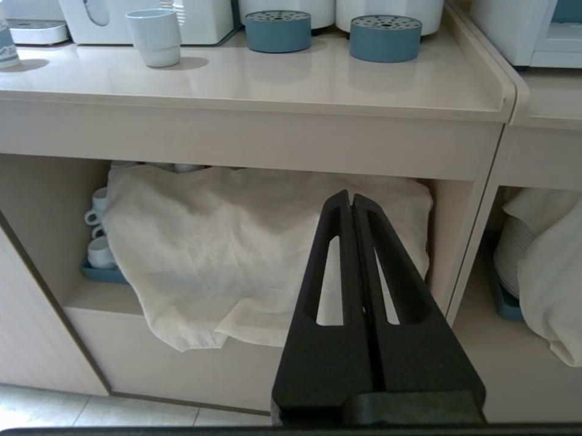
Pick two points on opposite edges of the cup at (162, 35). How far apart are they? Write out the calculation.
Real size: about 7.2 cm
Edges: (133, 42), (179, 32)
Size in the image = sqrt((179 - 133)^2 + (42 - 32)^2) = 47 px
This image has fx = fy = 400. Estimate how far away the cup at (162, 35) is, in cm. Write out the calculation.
Distance from the camera = focal length * real size / size in the image = 400 * 7.2 / 47 = 61.3 cm
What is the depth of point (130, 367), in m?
1.01
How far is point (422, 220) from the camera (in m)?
0.82
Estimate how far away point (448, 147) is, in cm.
53.0
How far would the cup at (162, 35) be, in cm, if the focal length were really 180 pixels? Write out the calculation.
Distance from the camera = focal length * real size / size in the image = 180 * 7.2 / 47 = 27.6 cm
